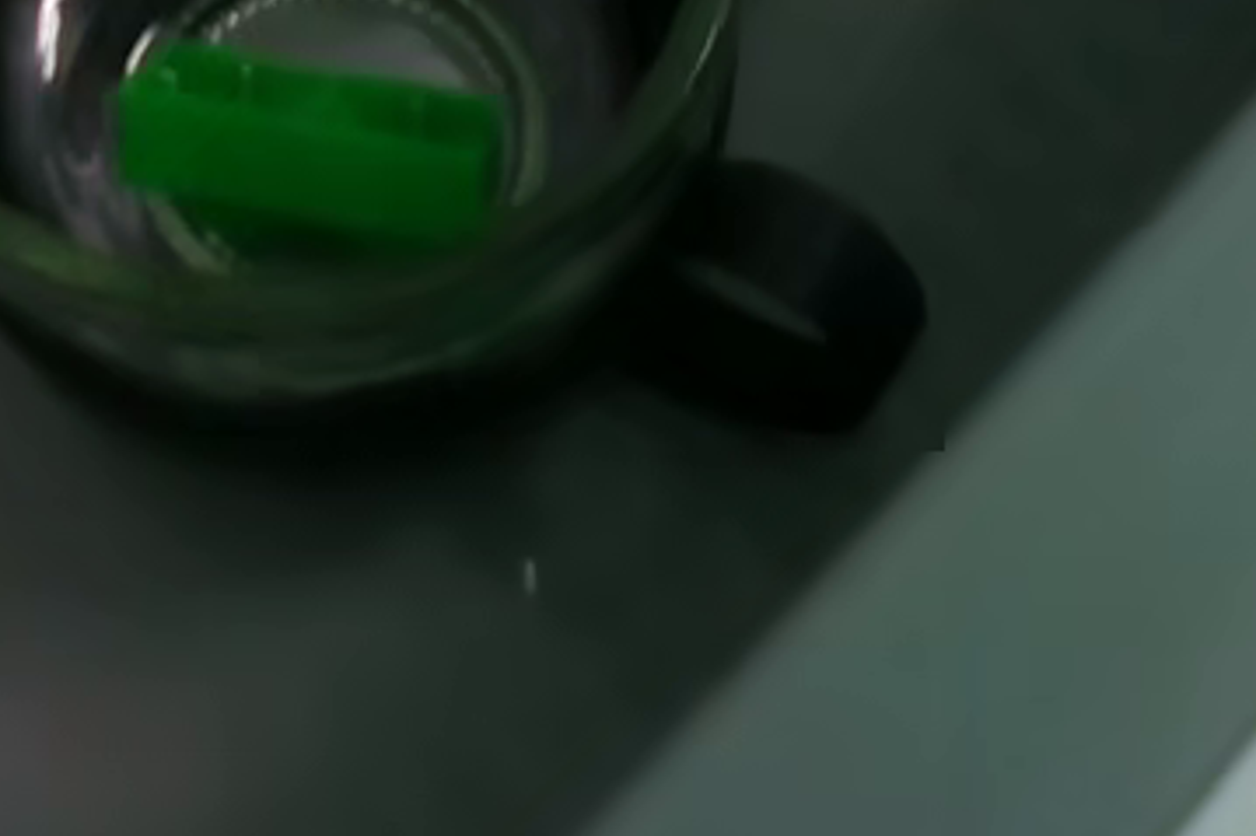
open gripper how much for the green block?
1.7 centimeters
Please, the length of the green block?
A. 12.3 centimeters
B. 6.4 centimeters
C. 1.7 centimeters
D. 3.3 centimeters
D. 3.3 centimeters
